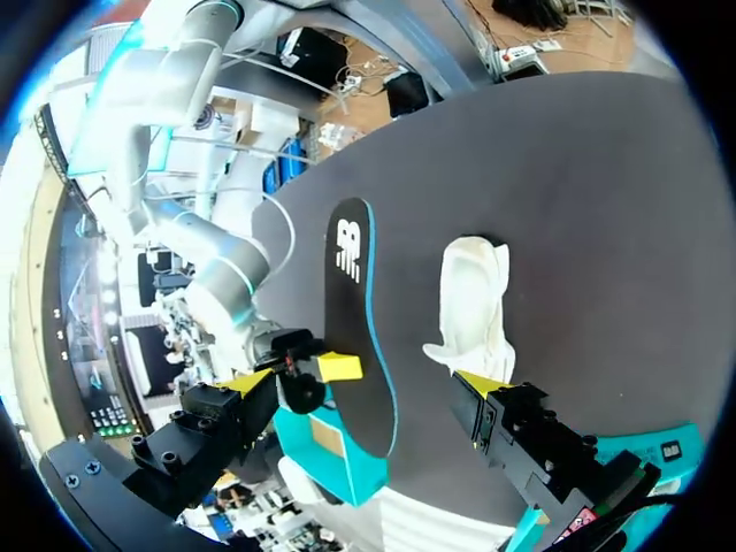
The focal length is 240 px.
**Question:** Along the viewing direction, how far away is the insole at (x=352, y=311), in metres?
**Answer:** 0.210 metres.

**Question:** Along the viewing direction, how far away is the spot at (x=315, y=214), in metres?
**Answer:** 0.649 metres.

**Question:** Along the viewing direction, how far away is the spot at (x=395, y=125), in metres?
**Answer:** 0.451 metres.

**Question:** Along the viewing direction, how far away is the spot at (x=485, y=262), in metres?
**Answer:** 0.278 metres.

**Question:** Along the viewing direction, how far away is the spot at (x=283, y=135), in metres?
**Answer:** 1.714 metres.

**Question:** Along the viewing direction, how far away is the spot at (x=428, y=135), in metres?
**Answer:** 0.404 metres.

